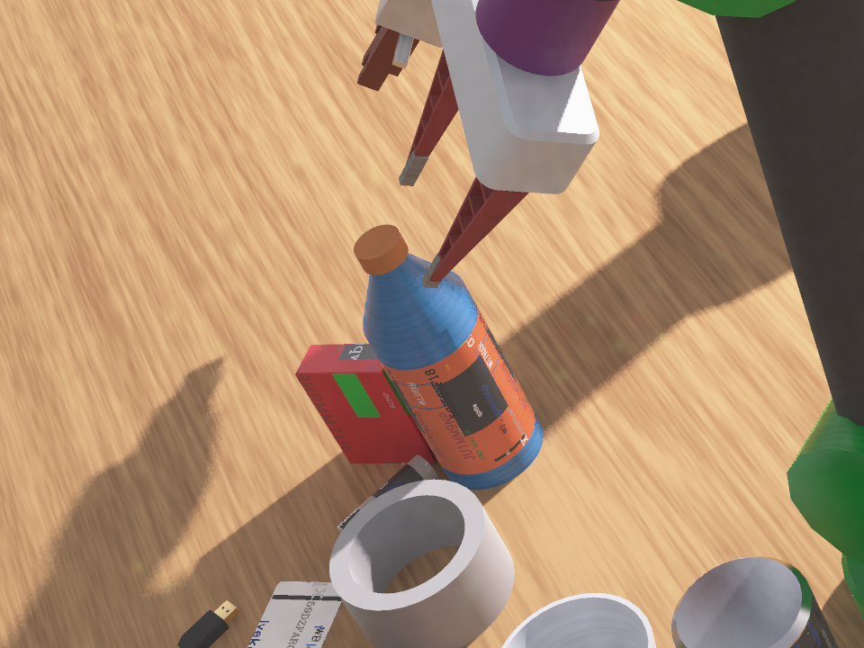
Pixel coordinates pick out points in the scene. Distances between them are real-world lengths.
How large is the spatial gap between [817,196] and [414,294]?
39.7 cm

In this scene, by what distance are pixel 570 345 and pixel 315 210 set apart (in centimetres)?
30.9

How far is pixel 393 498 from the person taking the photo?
1456 millimetres

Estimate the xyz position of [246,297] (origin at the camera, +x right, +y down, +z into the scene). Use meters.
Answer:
(-0.137, -0.020, 1.754)

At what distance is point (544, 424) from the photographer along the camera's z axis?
1522mm

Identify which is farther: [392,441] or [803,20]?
[392,441]

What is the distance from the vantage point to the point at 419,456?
4.973 feet

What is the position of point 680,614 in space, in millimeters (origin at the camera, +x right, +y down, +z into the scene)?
(126, 147, 1209)

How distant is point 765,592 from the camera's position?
119.7cm

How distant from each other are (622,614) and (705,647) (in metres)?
0.102

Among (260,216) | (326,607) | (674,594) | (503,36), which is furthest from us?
(260,216)

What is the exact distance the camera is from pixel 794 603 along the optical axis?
1184 millimetres

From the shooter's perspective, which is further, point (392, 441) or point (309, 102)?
point (309, 102)

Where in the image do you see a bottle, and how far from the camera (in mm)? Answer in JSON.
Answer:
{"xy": [445, 365], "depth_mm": 1434}

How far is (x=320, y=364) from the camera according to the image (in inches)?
59.59

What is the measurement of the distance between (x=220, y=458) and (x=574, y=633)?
40.2 cm

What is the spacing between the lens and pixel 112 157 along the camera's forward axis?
1.972 m

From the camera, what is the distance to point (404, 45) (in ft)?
5.047
